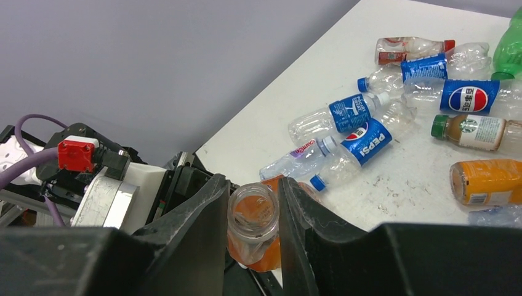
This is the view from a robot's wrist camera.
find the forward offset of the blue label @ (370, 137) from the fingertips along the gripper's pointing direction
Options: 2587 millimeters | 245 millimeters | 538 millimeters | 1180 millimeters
245 millimeters
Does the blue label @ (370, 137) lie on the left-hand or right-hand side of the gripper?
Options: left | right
right
